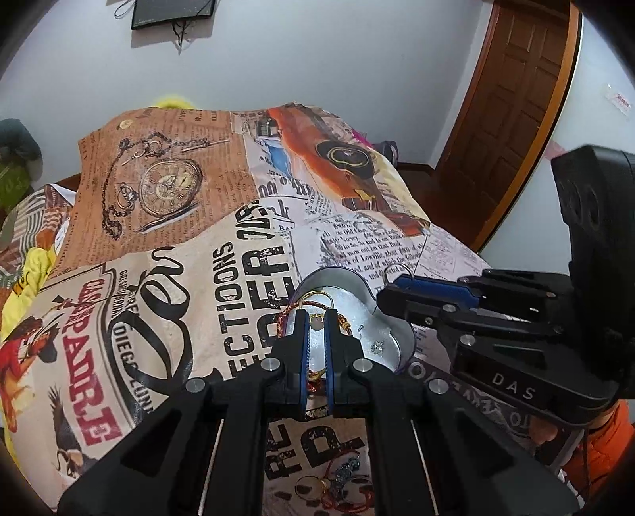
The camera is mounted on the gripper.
the spot at [442, 152] to the spot at [509, 128] straight line (centimetres): 71.7
the spot at [492, 178] range from camera (centimetres): 144.2
estimated depth of the spot at [167, 340] (centimetres): 17.2
nearer to lens (the spot at [166, 104] / the spot at [442, 152]): spot at [166, 104]
measured distance the spot at [340, 111] to the spot at [170, 160] (centimetres): 127.8
the spot at [340, 111] vs the spot at [170, 160] depth delta (centimetres): 95.7
